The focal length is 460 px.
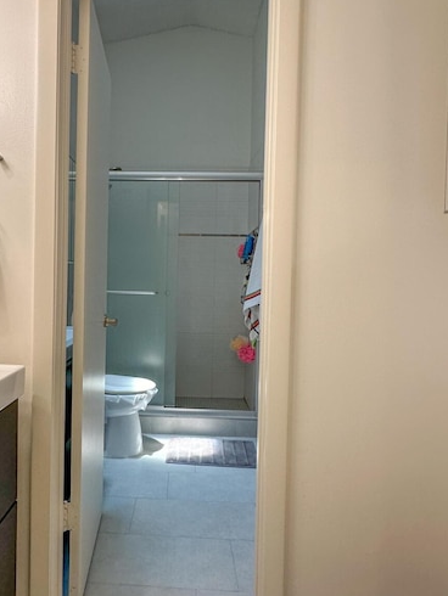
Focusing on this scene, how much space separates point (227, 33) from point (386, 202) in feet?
9.23

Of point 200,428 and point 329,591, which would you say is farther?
point 200,428

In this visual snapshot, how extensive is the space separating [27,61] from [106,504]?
1.96 meters

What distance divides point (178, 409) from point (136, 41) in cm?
285

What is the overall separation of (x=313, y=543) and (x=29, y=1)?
1.76m

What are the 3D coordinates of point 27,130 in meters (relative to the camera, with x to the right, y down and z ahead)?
(-0.57, -0.49, 1.26)

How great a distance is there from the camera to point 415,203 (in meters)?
1.37

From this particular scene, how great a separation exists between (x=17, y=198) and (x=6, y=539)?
946mm

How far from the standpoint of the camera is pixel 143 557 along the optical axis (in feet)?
6.00

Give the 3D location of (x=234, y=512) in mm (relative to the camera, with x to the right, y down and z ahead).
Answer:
(35, 1024, 2238)

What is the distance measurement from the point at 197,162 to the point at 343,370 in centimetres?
260

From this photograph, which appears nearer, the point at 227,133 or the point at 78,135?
the point at 78,135

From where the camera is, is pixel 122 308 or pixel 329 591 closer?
pixel 329 591

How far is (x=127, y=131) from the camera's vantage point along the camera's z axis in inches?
138

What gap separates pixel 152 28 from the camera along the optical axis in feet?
11.2

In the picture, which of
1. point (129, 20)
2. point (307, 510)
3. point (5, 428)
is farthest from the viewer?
point (129, 20)

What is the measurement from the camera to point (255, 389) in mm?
3472

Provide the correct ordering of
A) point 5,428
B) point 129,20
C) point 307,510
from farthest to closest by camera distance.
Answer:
point 129,20 > point 307,510 > point 5,428

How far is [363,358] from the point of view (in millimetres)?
1379

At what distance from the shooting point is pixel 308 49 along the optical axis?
133 cm

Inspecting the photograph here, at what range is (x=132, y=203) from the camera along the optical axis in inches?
135

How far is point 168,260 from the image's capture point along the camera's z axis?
353cm

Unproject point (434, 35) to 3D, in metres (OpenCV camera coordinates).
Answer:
(0.57, -0.73, 1.35)
